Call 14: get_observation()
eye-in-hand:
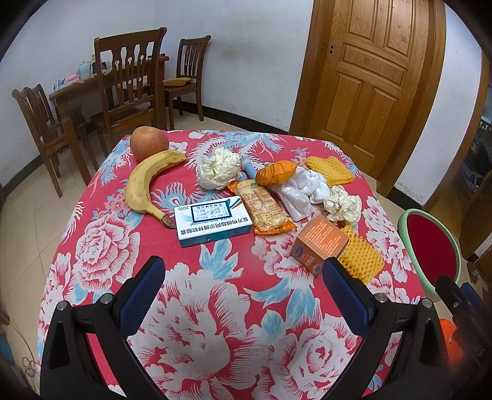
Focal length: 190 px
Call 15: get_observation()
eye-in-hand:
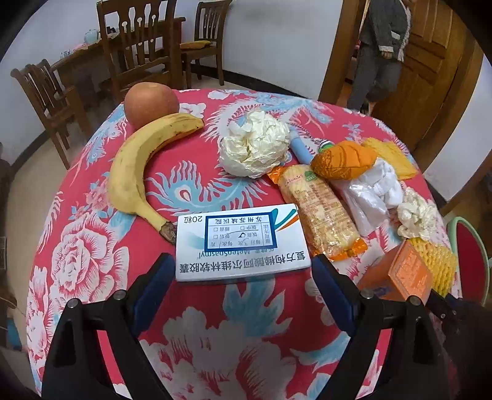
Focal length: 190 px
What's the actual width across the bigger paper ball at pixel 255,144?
5.6 centimeters.
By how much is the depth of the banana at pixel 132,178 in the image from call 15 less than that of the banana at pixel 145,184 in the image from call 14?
10.5 centimeters.
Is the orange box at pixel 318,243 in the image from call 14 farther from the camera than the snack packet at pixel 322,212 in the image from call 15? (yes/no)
Yes.
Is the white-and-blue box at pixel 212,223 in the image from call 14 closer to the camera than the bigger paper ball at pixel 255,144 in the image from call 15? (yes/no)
No.
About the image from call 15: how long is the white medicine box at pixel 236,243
8.6 centimeters.
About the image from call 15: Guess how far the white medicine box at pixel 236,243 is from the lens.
12.0 centimeters.
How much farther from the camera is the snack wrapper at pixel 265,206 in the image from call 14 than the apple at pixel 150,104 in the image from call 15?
6.5 centimeters.
